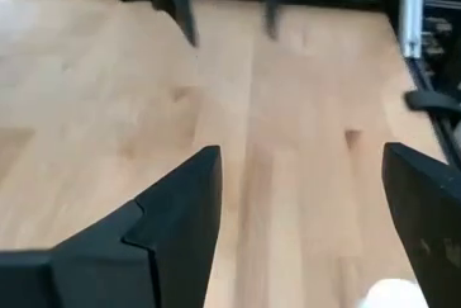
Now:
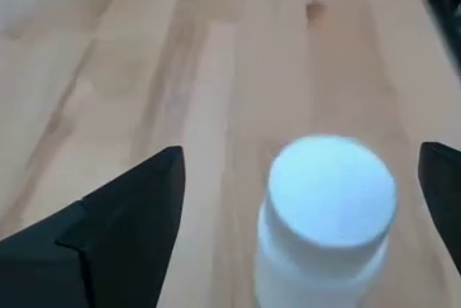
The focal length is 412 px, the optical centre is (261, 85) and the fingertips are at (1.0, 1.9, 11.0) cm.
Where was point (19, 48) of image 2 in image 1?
[133, 167]
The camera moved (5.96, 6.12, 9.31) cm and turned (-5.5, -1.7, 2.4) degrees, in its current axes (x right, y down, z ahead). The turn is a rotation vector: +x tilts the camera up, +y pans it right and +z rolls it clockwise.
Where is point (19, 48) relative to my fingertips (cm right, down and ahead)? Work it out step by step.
In image 1: (133, 167)
Lens distortion: small
With the camera's turn undone = (133, 167) rotated by (5.5, 1.7, -2.4) degrees = (151, 131)
Shift in x = 151 - 19 = 132 px
Pixels from centre = 151 - 261 = -110 px
Depth = (focal length * move right - pixels from centre * move ahead) / shift = (412 * 5.96 - (-110) * 9.31) / 132 = (2455.52 - (-1024.1)) / 132 = 3479.62 / 132 = 26.4 cm
Right of the camera: about -15.7 cm
Down from the camera: about -2.4 cm
Offset = (right, down, depth) - fingertips = (-15.7, -2.4, 26.4) - (1.0, 1.9, 11.0) = (-16.7, -4.3, 15.4) cm
If I closed now, would that point be between the fingertips? no
